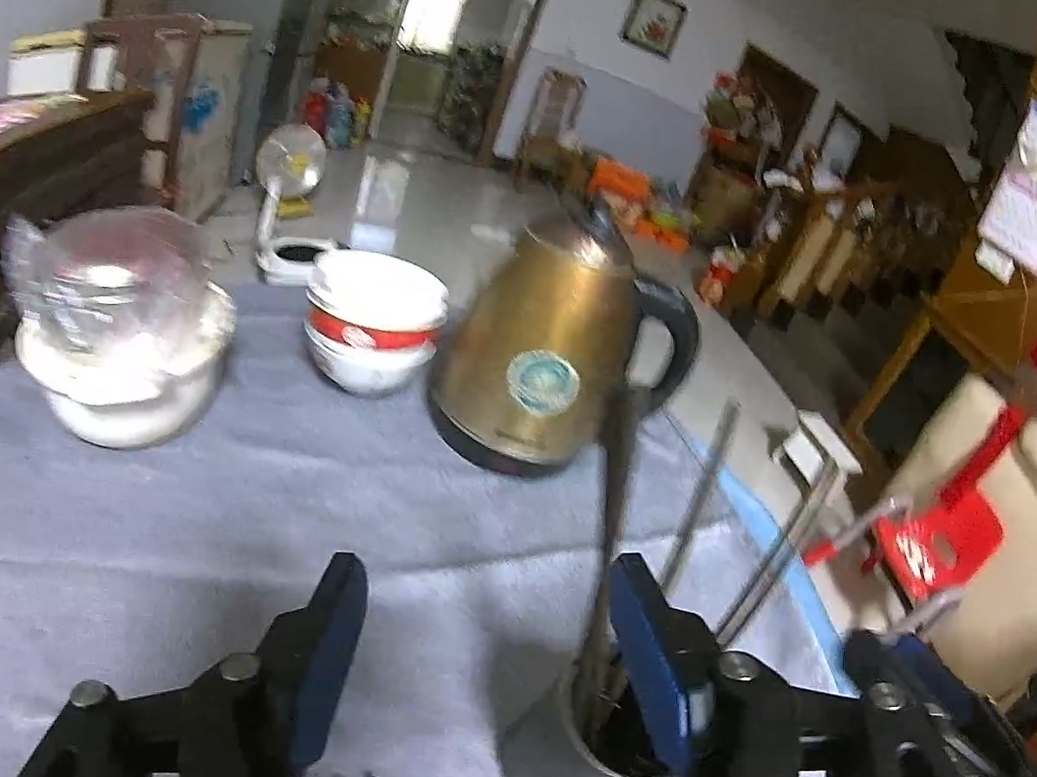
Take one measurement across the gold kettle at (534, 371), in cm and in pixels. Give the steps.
Real size ≈ 21.9 cm
Edges: (452, 446), (640, 275)
Size in the image = √((640 - 452)² + (446 - 275)²) = 254 px
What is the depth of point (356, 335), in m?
0.425
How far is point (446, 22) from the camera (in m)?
3.588
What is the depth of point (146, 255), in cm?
29.6
